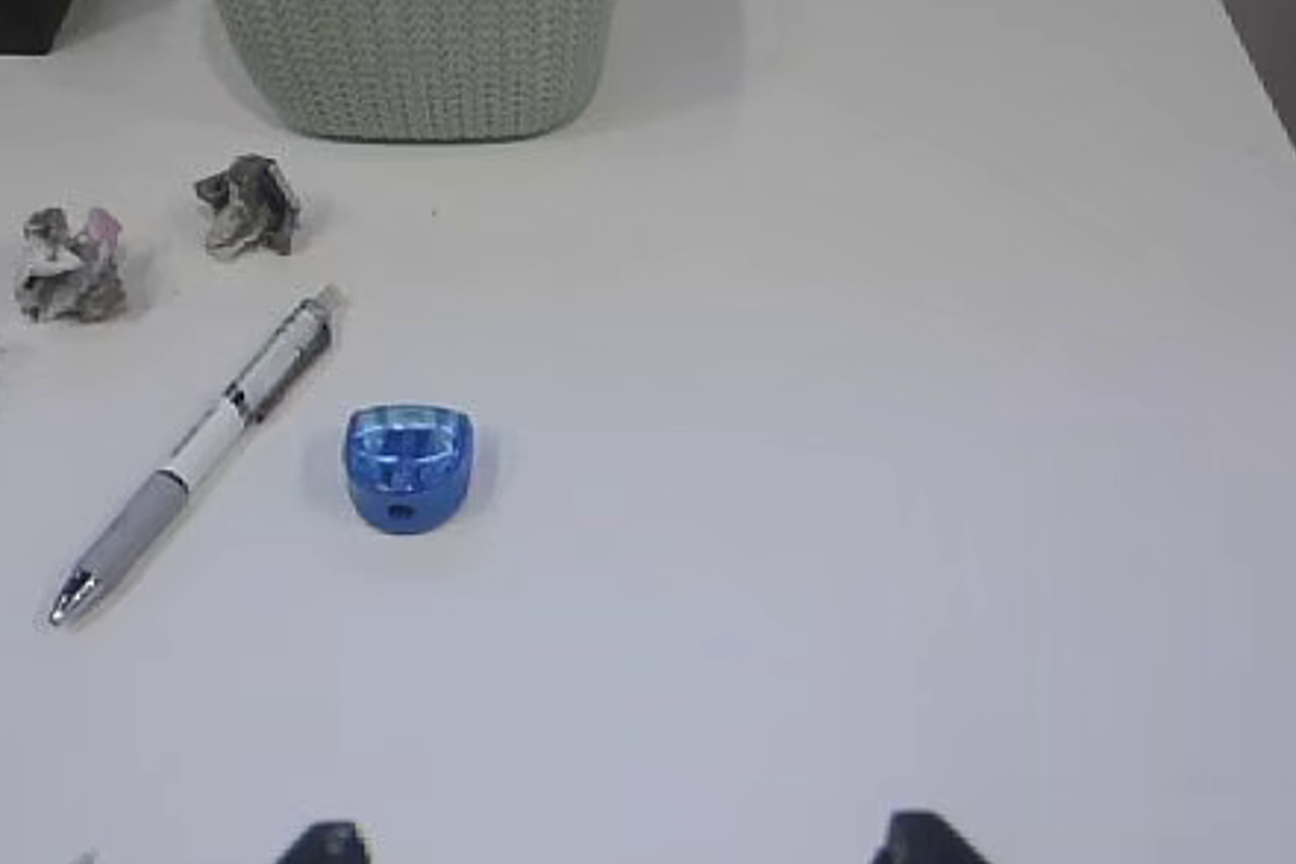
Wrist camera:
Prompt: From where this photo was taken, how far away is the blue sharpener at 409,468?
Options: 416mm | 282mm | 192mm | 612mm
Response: 416mm

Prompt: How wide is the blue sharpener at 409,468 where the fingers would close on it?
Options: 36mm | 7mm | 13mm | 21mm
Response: 36mm

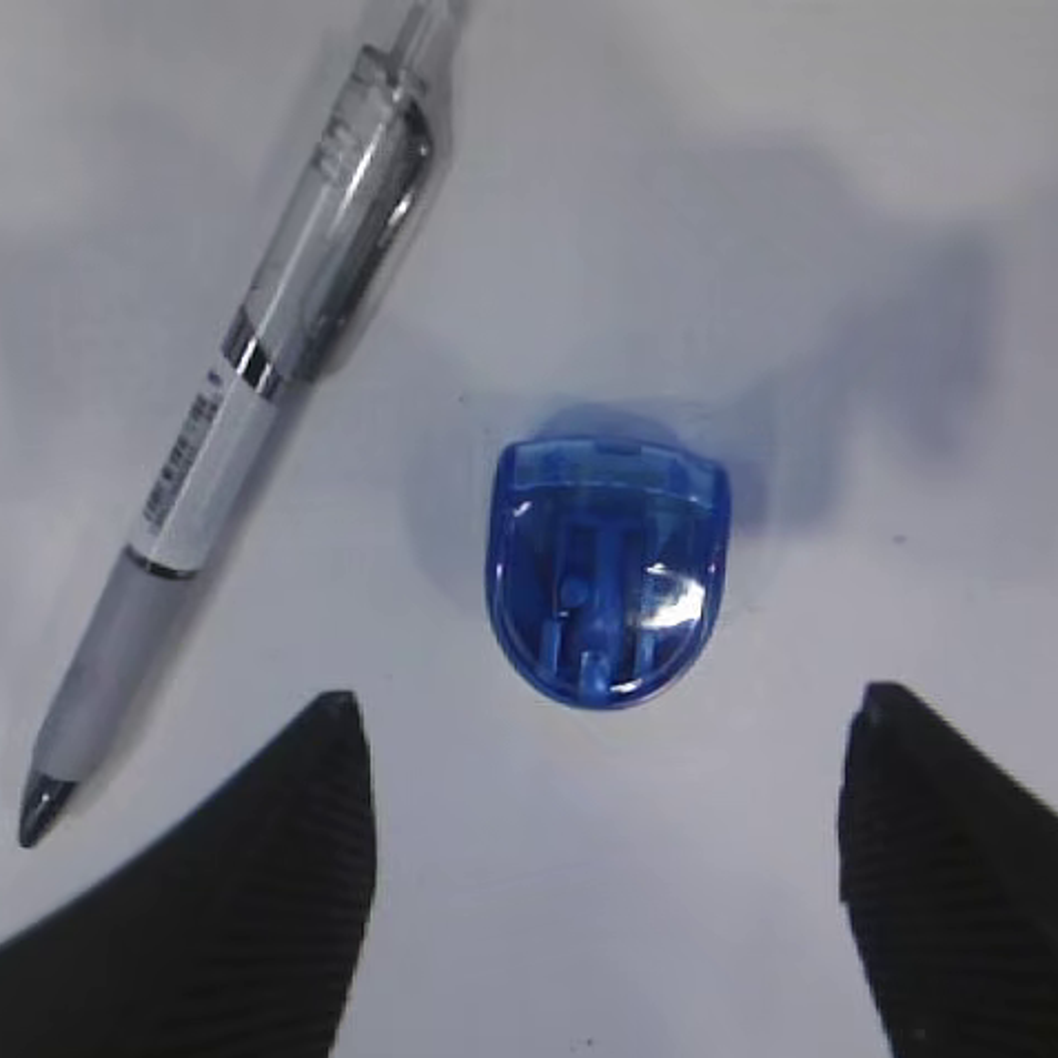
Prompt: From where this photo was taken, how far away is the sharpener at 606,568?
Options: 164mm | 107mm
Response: 164mm

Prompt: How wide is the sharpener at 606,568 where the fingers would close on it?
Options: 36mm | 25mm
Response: 36mm

